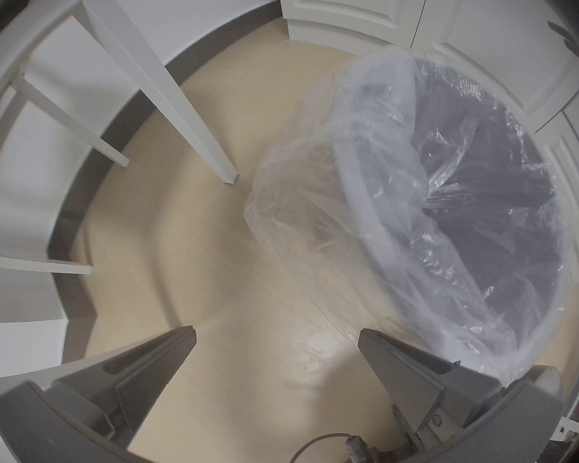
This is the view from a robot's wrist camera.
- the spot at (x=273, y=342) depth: 27 centimetres
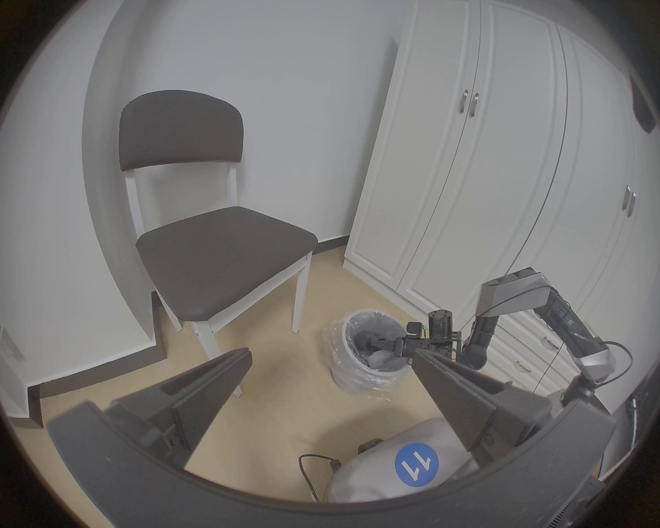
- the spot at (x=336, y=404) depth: 50 centimetres
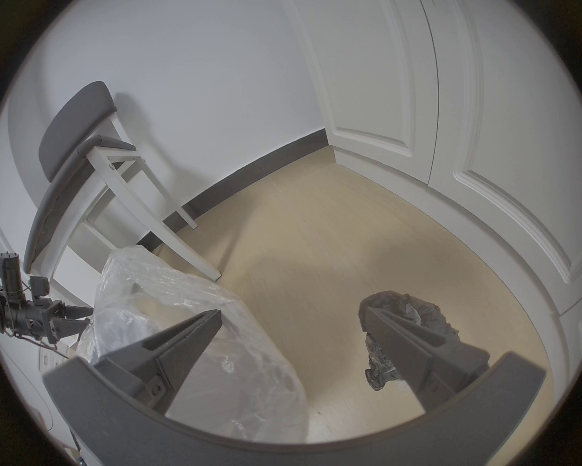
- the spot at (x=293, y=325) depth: 27 centimetres
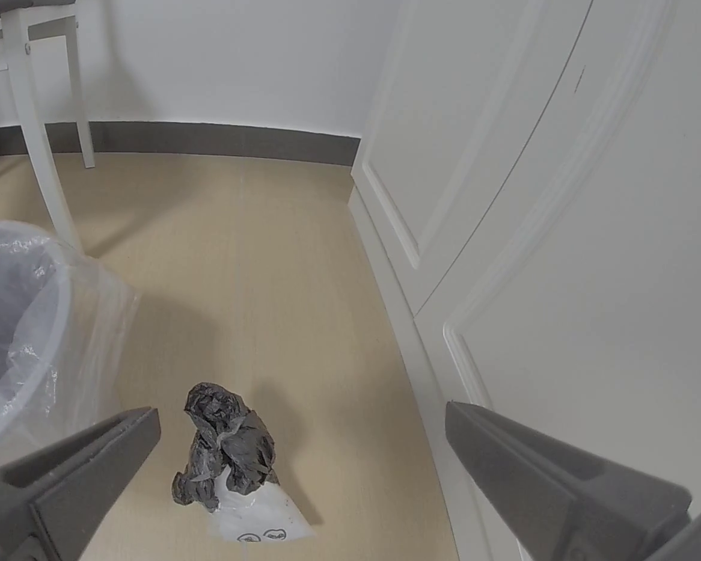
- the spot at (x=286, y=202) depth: 71 centimetres
